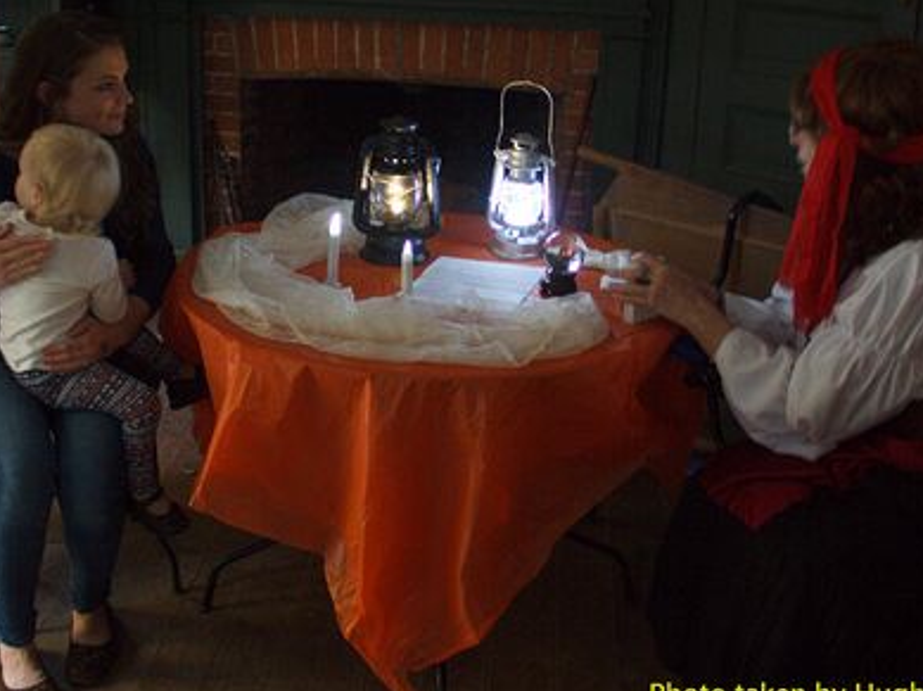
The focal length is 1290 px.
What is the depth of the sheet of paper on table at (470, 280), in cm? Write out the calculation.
Edges: (416, 277), (538, 287)
Physical span: about 20.6 cm
Apparent span = sqrt((538 - 416)^2 + (287 - 277)^2) = 122 px
Depth = focal length * physical span / apparent span = 1290 * 20.6 / 122 = 217.8 cm
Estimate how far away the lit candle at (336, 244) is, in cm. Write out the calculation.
Edges: (336, 210), (331, 286)
Physical span: about 12.8 cm
Apparent span = sqrt((336 - 331)^2 + (286 - 210)^2) = 76 px
Depth = focal length * physical span / apparent span = 1290 * 12.8 / 76 = 217.3 cm
